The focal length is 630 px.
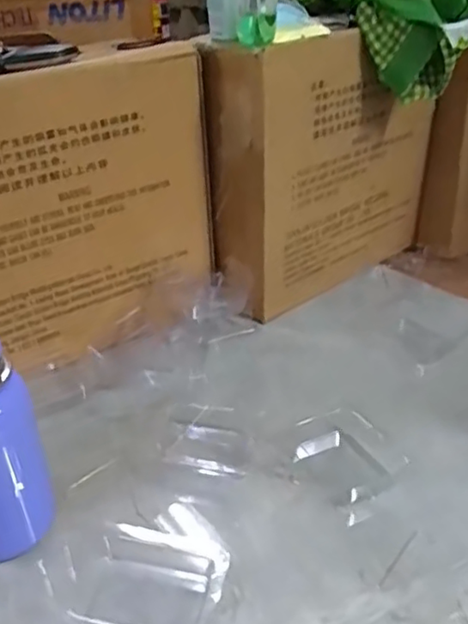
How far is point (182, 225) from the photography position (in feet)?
2.097

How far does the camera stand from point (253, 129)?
57.0 cm

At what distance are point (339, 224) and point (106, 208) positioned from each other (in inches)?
10.43

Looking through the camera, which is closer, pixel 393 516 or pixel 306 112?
pixel 393 516

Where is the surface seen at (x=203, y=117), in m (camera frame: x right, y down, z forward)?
(-0.030, -0.186, 0.598)

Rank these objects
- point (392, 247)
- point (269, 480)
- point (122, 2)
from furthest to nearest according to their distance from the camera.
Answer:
point (392, 247), point (122, 2), point (269, 480)

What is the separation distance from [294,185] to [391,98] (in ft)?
0.484

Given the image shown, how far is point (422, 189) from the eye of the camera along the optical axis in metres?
0.799

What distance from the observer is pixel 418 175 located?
0.784 m

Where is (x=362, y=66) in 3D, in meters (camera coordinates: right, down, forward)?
(0.124, -0.239, 0.625)

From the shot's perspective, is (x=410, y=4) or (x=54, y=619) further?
(x=410, y=4)

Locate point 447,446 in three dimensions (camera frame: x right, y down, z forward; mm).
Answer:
(168, 106, 513)

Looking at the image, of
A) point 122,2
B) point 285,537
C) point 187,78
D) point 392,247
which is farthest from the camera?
point 392,247

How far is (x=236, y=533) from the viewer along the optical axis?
438 mm

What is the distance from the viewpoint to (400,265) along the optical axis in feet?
2.640

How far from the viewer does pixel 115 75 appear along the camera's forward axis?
54.2 cm

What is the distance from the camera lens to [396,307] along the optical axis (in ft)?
2.266

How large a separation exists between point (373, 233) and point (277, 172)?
20.3 cm

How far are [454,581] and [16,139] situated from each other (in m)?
0.456

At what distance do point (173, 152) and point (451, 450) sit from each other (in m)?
0.358

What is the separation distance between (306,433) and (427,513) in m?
0.110

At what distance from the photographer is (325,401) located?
55.8cm

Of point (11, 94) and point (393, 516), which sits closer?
point (393, 516)
